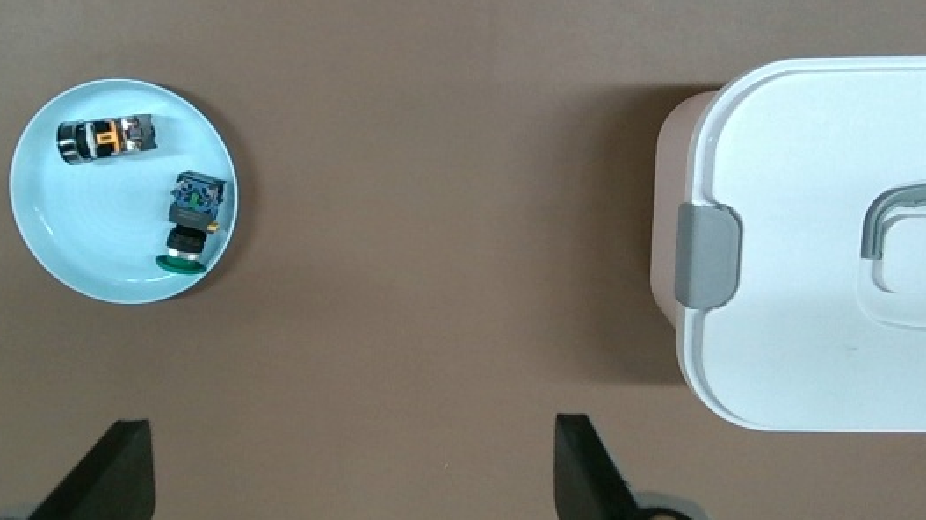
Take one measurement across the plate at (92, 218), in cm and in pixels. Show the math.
Physical size ≈ 18.4 cm
Edge pixels: (122, 79), (122, 303)
Size in the image = 303 - 79 = 224 px
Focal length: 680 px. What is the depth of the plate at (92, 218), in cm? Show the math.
Depth = focal length * physical size / size in the image = 680 * 18.4 / 224 = 55.9 cm
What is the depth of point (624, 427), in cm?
59.1
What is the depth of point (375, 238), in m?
0.568
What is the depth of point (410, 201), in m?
0.563
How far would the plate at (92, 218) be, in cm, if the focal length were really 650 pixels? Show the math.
Depth = focal length * physical size / size in the image = 650 * 18.4 / 224 = 53.4 cm
